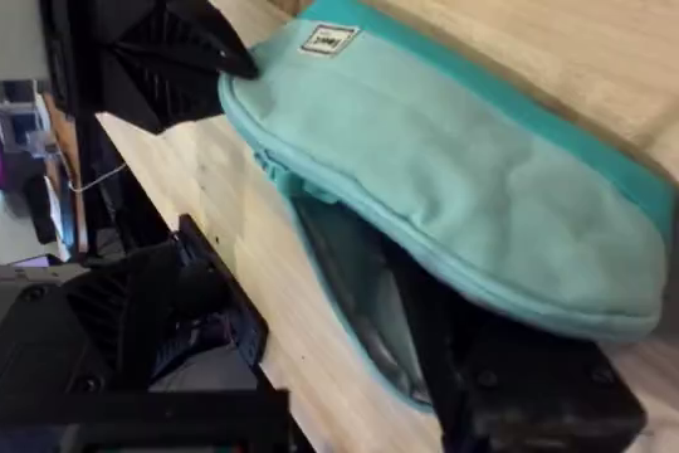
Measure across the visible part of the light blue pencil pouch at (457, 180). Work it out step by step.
Physical size ~ 11.6 cm
Endpoints: (315, 260), (565, 120)
Size in the image = sqrt((565 - 315)**2 + (260 - 120)**2) = 287 px
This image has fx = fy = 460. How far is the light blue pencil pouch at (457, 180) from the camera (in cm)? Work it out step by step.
Distance = focal length * physical size / size in the image = 460 * 11.6 / 287 = 18.6 cm
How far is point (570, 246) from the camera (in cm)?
14.5
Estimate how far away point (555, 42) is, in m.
0.189
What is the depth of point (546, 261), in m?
0.142
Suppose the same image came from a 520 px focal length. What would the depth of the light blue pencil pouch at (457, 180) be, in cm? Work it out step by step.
Distance = focal length * physical size / size in the image = 520 * 11.6 / 287 = 21.0 cm
